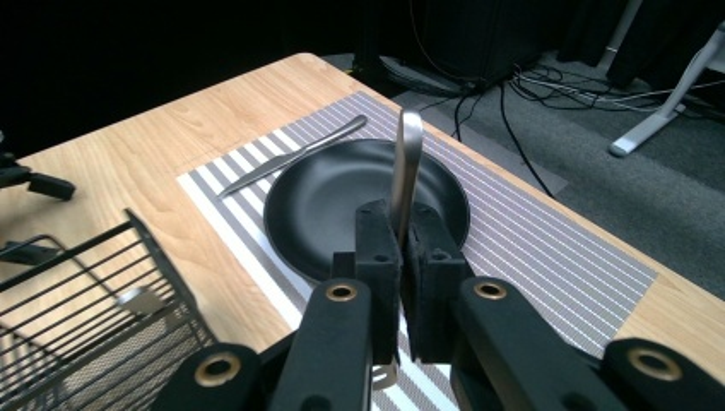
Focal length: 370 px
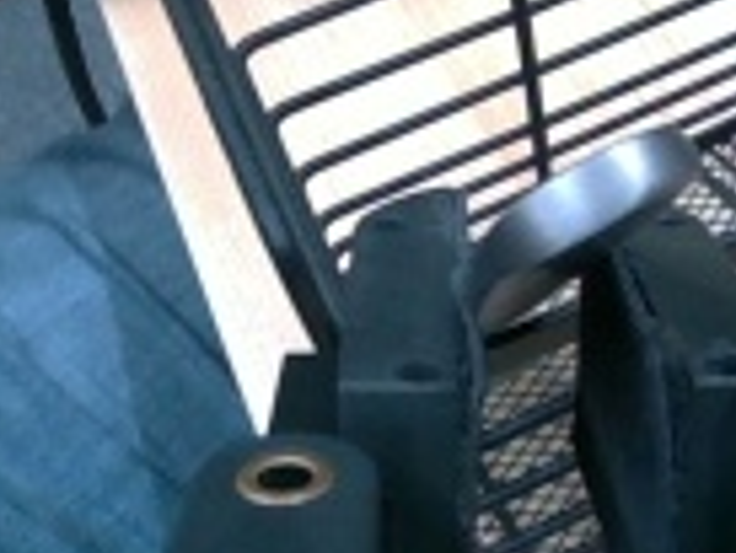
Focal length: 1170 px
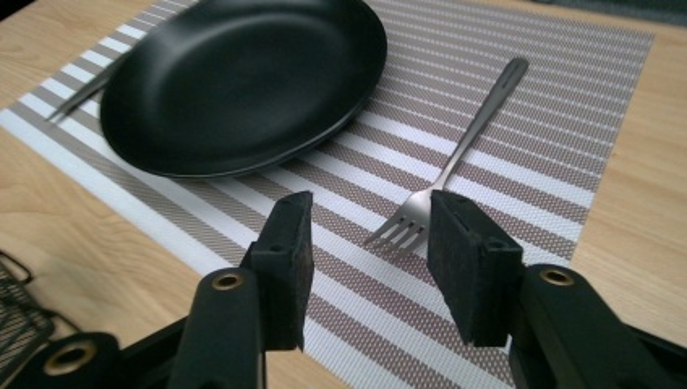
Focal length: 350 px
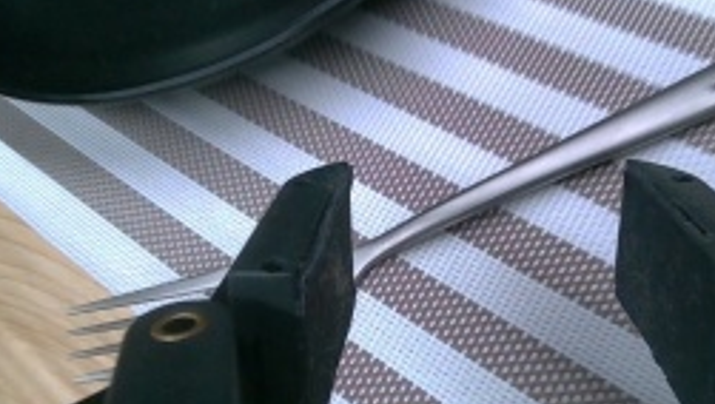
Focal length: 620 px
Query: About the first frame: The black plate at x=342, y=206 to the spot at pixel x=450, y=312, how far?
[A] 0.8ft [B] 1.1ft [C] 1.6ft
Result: B
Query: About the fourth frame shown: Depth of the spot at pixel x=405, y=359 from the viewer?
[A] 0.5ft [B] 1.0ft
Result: A
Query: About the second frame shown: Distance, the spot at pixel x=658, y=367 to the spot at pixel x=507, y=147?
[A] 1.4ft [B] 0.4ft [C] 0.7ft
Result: C
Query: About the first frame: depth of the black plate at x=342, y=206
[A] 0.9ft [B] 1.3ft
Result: B
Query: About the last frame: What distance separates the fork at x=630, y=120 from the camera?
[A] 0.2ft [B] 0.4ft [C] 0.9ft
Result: B
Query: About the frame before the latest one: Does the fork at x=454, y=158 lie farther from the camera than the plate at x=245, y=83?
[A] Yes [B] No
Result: B
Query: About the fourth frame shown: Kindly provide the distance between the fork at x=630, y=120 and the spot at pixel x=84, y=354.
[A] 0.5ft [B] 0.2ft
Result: A
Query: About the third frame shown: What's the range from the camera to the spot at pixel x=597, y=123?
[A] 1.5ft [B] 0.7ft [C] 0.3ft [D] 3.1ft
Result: B
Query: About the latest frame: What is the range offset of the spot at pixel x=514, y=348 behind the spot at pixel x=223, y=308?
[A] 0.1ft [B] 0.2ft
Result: B
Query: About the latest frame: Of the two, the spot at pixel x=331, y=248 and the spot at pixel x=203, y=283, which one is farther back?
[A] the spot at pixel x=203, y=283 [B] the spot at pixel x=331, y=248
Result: A
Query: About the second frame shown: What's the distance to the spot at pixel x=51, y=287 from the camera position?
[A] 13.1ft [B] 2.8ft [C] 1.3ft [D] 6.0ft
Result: C
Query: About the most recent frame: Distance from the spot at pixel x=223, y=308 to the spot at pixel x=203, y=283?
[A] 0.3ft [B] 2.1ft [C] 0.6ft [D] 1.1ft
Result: A
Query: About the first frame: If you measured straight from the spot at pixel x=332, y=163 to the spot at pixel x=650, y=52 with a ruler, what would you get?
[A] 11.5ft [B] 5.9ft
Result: B
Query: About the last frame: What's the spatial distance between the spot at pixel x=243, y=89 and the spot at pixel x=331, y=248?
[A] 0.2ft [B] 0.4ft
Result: B
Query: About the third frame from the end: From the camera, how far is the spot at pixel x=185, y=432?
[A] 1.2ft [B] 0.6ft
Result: A
